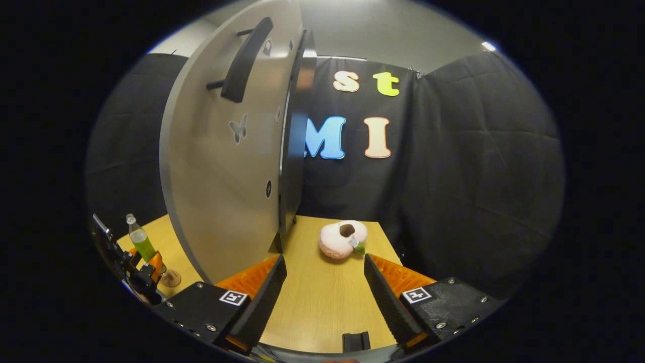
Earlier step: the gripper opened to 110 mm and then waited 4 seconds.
[request] Find the distance between the point at [339, 170] and the camera. Report lengths in centimetres. Roughly is fine.
[reply] 91
[request] Which has the lower depth value, the point at [459, 209] or the point at [386, 230]?
[reply] point at [459, 209]
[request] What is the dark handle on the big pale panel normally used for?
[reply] It is normally used for gripping the panel to pull or push it.
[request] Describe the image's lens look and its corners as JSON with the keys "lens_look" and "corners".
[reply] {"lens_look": "fisheye", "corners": "black"}
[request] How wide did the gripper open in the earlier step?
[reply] 110 mm
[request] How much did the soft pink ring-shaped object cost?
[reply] The photo can't show what it cost, so I can't tell.
[request] The point near [227, 166] and the pink doughnut-shaped toy near [342, 237]: which of them is farther from the lens?
[reply] pink doughnut-shaped toy
